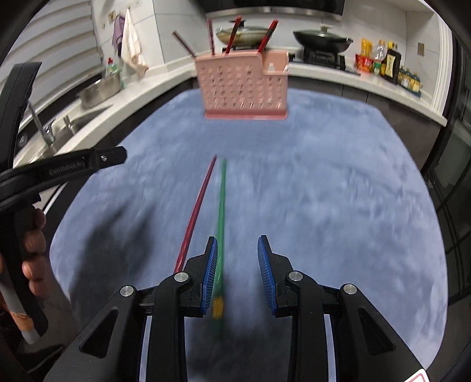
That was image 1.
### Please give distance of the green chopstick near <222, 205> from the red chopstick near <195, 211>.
34mm

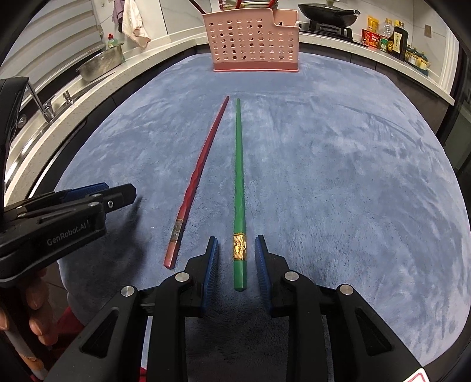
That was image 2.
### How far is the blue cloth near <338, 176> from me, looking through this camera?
148mm

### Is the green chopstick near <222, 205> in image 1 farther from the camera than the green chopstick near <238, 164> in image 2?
yes

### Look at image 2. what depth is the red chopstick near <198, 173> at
165mm

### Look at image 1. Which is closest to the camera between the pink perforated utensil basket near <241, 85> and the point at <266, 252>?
the point at <266, 252>

